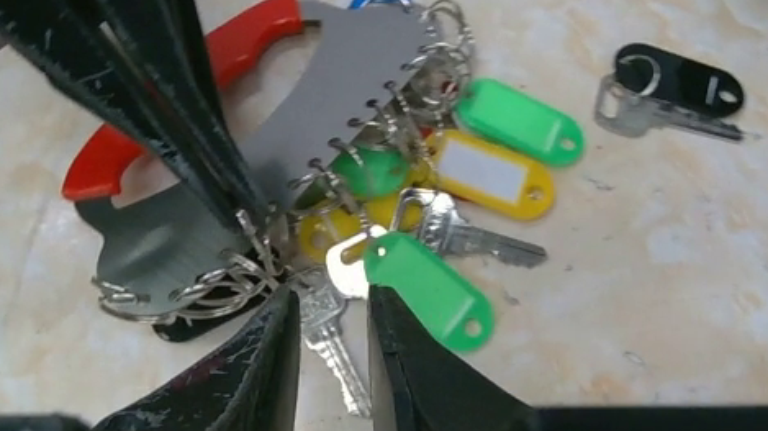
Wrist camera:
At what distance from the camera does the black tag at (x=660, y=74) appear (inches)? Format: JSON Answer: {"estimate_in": 9.3}
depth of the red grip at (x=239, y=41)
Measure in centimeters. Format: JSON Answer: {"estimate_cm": 24.5}
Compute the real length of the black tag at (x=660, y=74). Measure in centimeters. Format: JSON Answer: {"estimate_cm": 4.8}
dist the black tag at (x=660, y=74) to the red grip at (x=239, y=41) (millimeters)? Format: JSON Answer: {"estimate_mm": 158}
